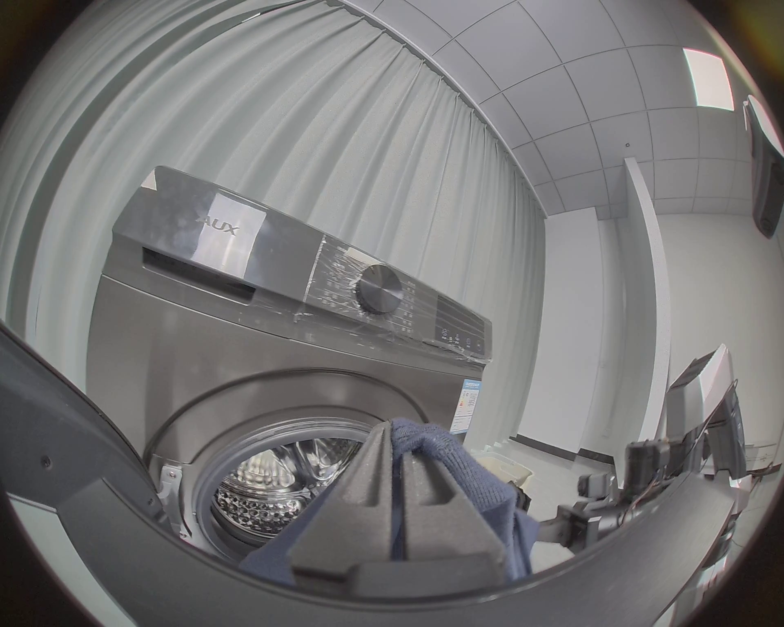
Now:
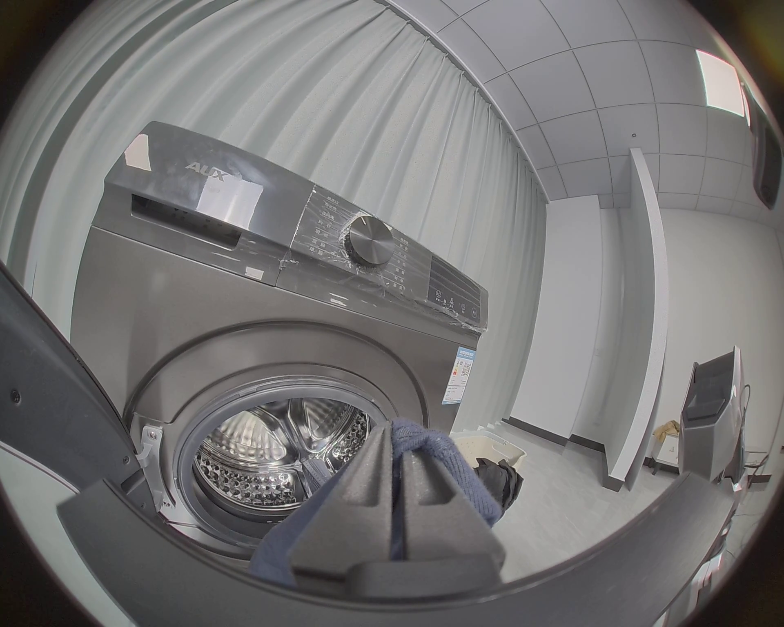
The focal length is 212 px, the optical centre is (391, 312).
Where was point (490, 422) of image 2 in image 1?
[497, 441]
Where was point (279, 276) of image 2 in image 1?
[293, 329]
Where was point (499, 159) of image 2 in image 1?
[497, 179]
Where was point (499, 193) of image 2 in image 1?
[498, 213]
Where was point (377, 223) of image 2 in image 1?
[386, 272]
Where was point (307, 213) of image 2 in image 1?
[319, 265]
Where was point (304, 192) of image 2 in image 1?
[315, 243]
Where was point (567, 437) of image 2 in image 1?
[576, 452]
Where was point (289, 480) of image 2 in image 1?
[297, 507]
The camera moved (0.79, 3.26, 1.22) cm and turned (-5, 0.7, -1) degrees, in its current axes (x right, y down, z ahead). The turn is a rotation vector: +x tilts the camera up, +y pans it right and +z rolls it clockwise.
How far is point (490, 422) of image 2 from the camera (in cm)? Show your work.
In image 1: (497, 441)
Lens distortion: too large to triangulate
Depth by eye ≈ 185.5 cm
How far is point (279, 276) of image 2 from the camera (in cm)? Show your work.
In image 1: (293, 329)
Lens distortion: too large to triangulate
Depth by eye ≈ 19.3 cm
